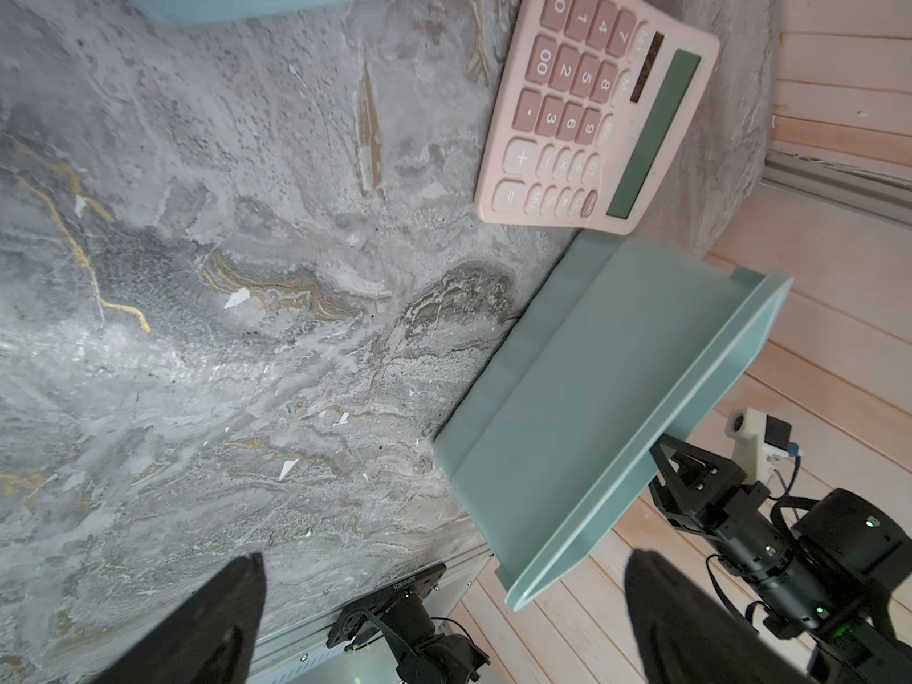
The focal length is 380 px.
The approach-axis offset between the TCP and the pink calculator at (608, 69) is 19.8 centimetres.
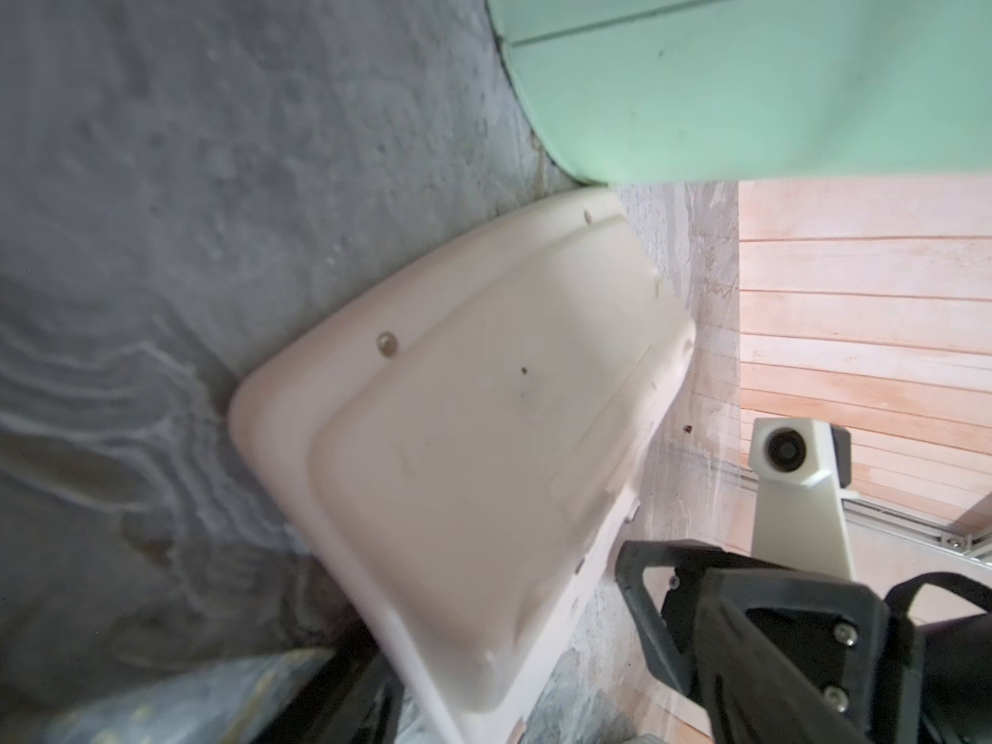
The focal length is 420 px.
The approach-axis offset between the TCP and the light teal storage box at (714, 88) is 2.7 centimetres.
